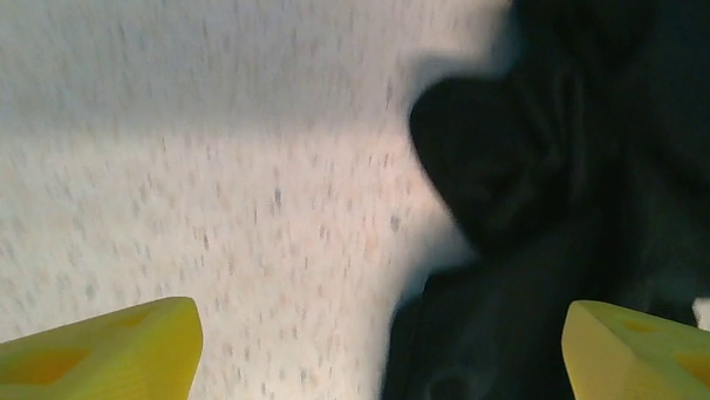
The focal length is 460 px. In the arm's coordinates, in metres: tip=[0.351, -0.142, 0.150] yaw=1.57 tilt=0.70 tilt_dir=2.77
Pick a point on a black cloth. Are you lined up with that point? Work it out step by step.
Black cloth: pixel (589, 170)
Going straight down, the gripper lands at: (297, 270)
Error right in the image ≈ 0.140 m
Error up in the image ≈ 0.050 m
Image right, in the arm's axes = (cos(yaw), sin(yaw)) = (cos(1.57), sin(1.57)) = (0.001, 1.000)
Image up, in the arm's axes = (-sin(yaw), cos(yaw)) = (-1.000, 0.001)
Move = error right · image right + error up · image up = 0.140 · (0.001, 1.000) + 0.050 · (-1.000, 0.001) = (-0.050, 0.140) m
New position = tip + move = (0.351, -0.142) + (-0.050, 0.140) = (0.301, -0.002) m
Distance to move = √((-0.050)² + 0.140²) = 0.149 m
Lined up (within 0.02 m)? 0.149 ≥ 0.02, so no
